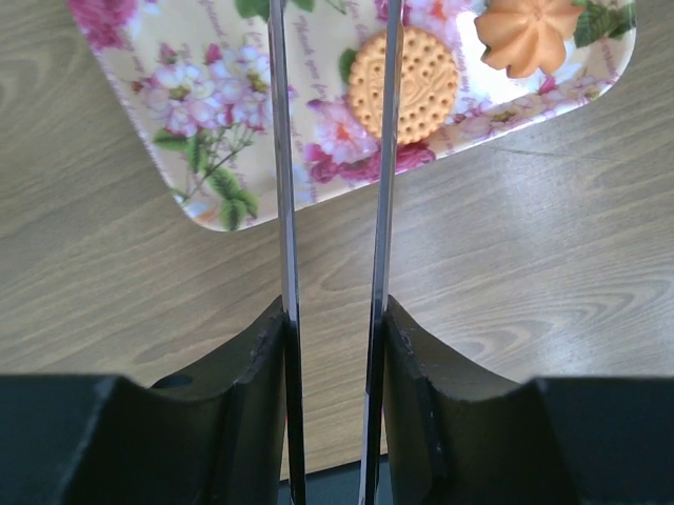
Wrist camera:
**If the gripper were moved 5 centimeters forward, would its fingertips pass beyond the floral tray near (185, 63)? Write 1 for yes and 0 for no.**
0

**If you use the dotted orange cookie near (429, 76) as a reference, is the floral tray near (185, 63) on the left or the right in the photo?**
left

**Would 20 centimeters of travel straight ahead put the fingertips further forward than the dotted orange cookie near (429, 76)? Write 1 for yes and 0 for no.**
1

